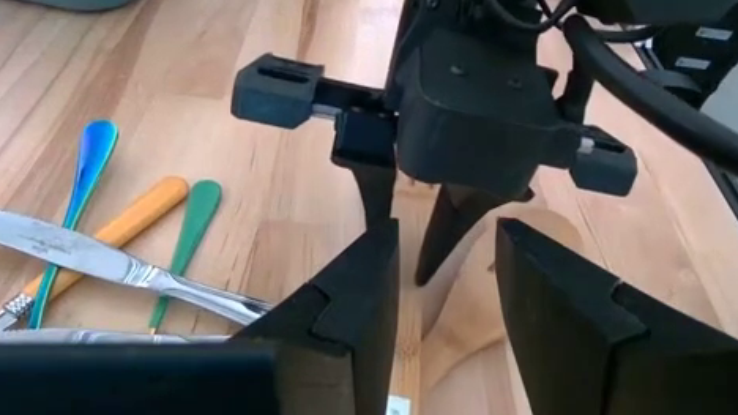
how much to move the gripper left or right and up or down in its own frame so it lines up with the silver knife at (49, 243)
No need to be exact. Go 19 cm to the left and 7 cm down.
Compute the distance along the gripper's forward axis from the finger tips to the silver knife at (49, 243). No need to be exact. The silver knife at (49, 243): 12 cm.
